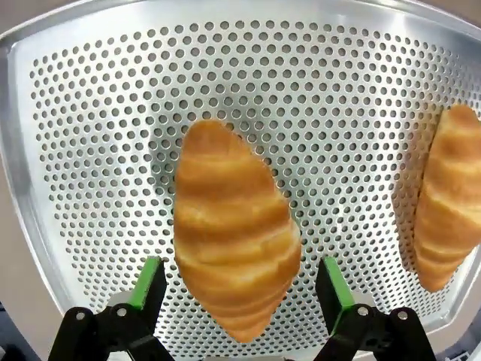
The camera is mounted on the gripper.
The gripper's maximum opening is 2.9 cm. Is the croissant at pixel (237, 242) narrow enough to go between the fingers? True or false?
False.

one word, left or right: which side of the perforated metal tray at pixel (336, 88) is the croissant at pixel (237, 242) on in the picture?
Left.

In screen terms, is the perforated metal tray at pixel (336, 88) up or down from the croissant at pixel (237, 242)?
Up.

